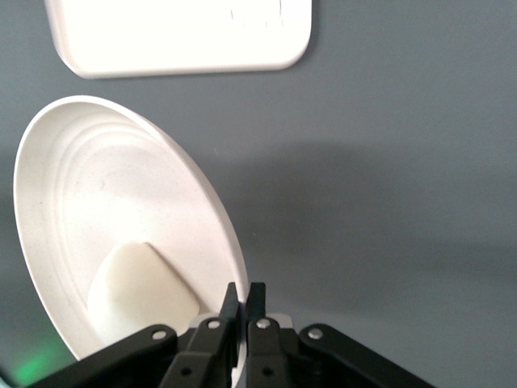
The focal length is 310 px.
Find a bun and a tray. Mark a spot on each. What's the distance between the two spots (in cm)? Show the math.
Bun: pixel (137, 293), depth ≈ 17.3 cm
Tray: pixel (178, 36), depth ≈ 34.1 cm
Gap across the image ≈ 23.0 cm
Depth gap = 34.1 - 17.3 = 16.8 cm
Straight-line distance = √(gap across the image² + depth gap²) = √(23.0² + 16.8²) = 28.5 cm
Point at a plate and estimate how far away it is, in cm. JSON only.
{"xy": [97, 218], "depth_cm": 20.6}
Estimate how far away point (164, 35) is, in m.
0.345
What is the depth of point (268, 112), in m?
0.344
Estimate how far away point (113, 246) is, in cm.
20.4
